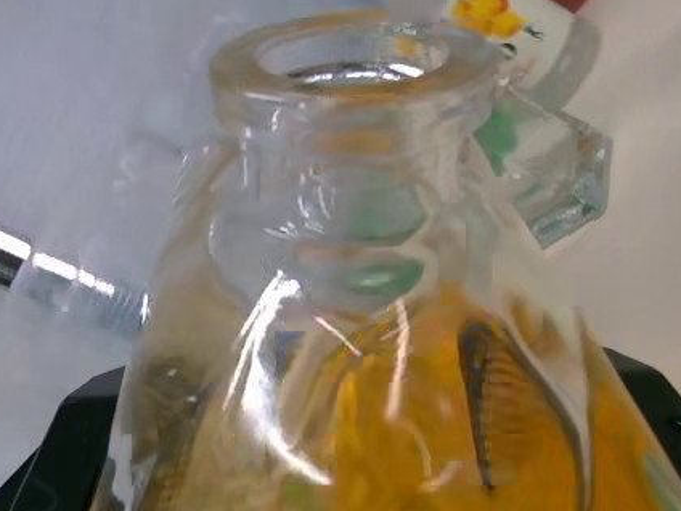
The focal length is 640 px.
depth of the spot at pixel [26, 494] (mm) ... 60
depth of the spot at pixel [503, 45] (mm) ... 409
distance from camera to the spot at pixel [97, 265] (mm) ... 327
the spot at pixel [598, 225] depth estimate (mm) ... 337
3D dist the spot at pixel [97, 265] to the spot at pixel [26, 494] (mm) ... 285
